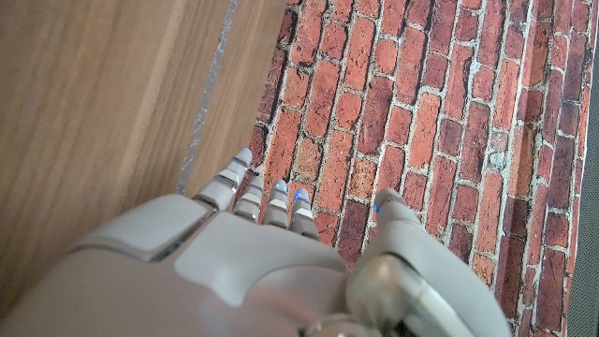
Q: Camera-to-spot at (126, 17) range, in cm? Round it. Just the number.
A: 12
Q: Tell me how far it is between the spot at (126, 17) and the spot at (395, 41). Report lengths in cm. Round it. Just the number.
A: 59
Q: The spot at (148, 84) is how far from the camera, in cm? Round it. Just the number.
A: 14
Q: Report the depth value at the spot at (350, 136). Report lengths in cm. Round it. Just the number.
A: 51
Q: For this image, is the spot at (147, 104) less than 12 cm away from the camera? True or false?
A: False.
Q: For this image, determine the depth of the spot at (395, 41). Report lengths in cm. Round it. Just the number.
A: 54
